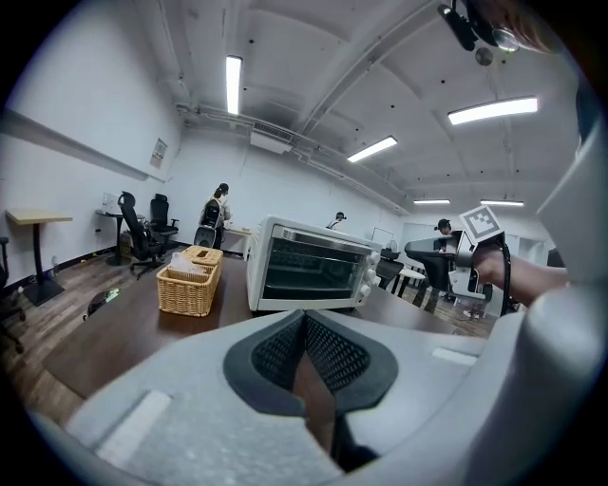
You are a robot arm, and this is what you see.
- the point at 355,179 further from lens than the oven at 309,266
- yes
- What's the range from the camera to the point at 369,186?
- 14.0 ft
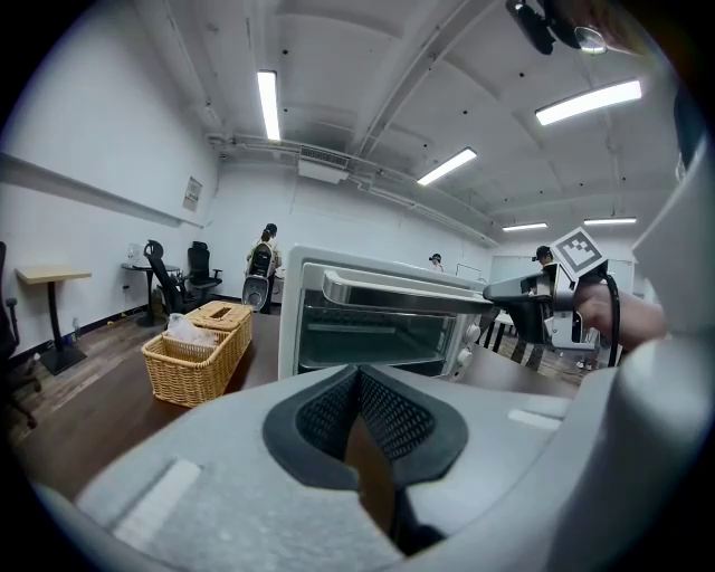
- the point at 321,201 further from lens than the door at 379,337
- yes
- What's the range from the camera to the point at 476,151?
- 7.6 ft
